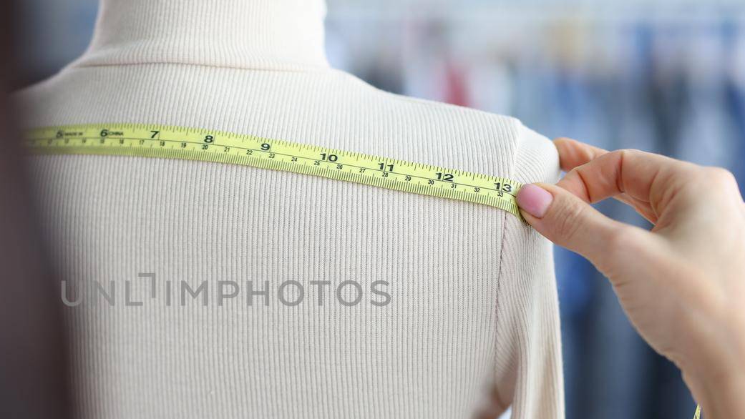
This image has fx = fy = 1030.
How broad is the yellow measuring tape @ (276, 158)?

Probably around 1.2 centimeters.

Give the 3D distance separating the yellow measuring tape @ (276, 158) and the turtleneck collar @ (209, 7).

It's about 8.7 centimeters.

